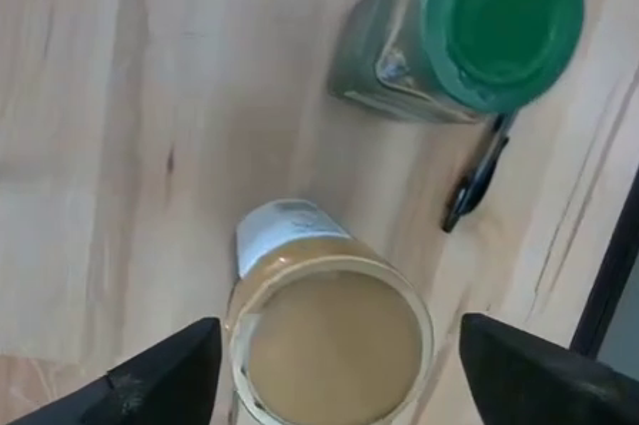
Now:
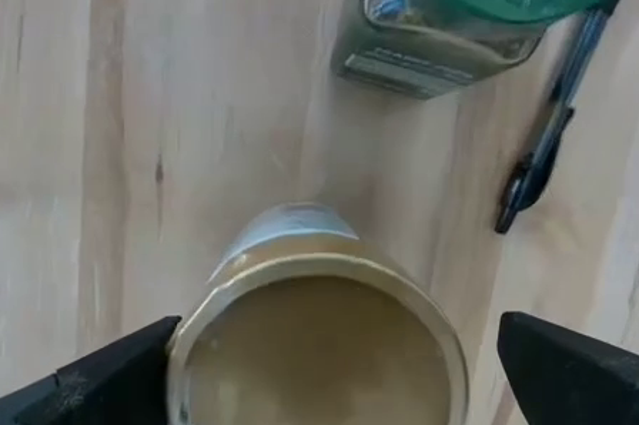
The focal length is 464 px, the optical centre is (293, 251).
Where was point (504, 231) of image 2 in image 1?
[448, 230]
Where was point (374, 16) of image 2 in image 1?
[382, 77]
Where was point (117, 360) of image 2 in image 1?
on the gripper
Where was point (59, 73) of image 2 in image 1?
[84, 67]
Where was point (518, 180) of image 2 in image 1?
[463, 191]
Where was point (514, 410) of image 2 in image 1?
[444, 370]
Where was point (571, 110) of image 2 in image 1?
[506, 139]
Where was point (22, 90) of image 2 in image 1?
[47, 80]
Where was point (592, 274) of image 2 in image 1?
[511, 266]
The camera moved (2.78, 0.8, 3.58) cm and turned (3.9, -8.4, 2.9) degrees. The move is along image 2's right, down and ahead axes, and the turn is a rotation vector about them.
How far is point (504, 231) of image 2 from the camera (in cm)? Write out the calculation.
Match in image 1: (448, 230)
Lens distortion: small
Without the rotation = (448, 230) rotated by (-3.9, 8.4, -2.9) degrees = (527, 251)
Disparity in x = 527 - 504 = 23 px
Pixels from centre = 527 - 293 = 234 px
Depth = (focal length · move right - pixels from centre · move ahead) / disparity = (464 · 2.78 - 234 · 3.58) / 23 = (1289.92 - 837.72) / 23 = 452.2 / 23 = 19.7 cm
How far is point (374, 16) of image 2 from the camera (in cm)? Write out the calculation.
Match in image 1: (382, 77)
Lens distortion: small
Without the rotation = (382, 77) rotated by (-3.9, 8.4, -2.9) degrees = (444, 100)
Disparity in y = 100 - 16 = 84 px
Pixels from centre = 100 - 251 = -151 px
Depth = (focal length · move down - pixels from centre · move ahead) / disparity = (464 · 0.8 - (-151) · 3.58) / 84 = (371.2 - (-540.58)) / 84 = 911.78 / 84 = 10.9 cm
